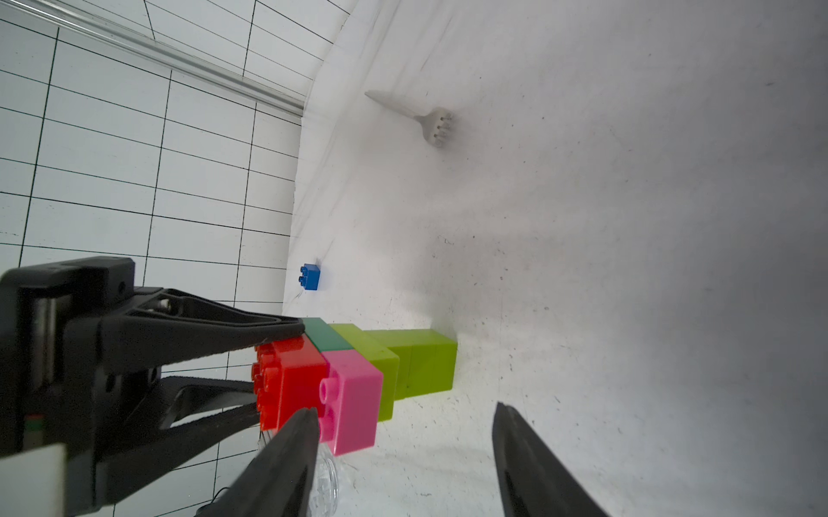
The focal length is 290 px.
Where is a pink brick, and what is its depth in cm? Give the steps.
Position in the image: (352, 386)
Endpoints: (321, 401), (379, 404)
Apparent size = sqrt((379 - 321)^2 + (404 - 401)^2) = 58 px
Actual size ≈ 2.5 cm
Distance from the camera = focal length * actual size / apparent size = 290 * 2.5 / 58 = 12.5 cm
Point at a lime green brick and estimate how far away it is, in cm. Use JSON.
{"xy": [424, 349], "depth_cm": 18.6}
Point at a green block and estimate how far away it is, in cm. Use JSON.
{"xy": [375, 352], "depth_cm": 15.8}
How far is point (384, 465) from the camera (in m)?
0.258
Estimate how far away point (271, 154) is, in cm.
72.6
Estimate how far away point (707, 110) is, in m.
0.106
